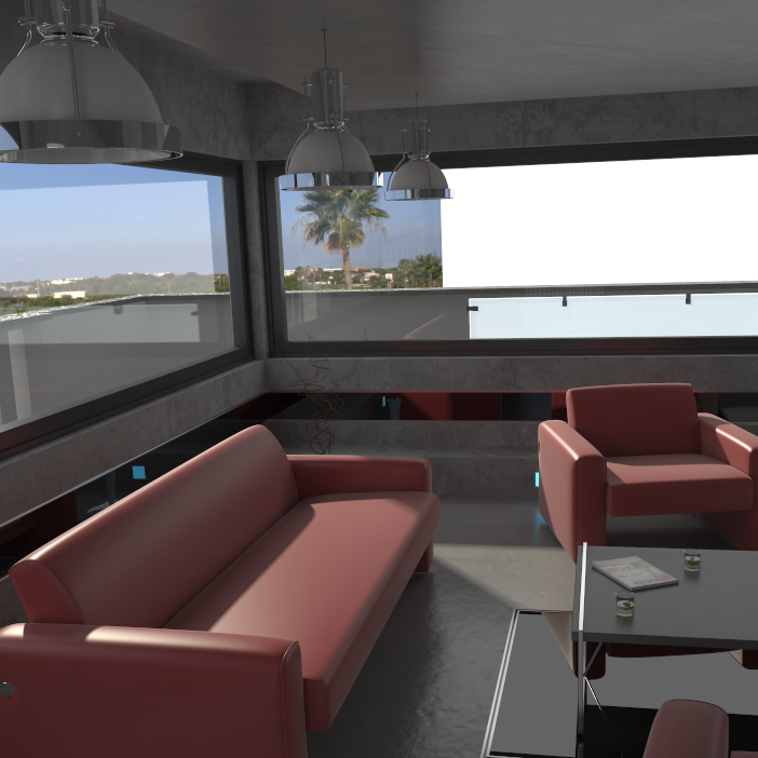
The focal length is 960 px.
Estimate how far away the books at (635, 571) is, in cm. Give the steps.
Opposite edges: (593, 563), (678, 581)
Real size ≈ 37.6 cm
Apparent size = √((678 − 593)² + (581 − 563)²) = 87 px
Distance from the camera = focal length × real size / apparent size = 960 × 37.6 / 87 = 414.9 cm
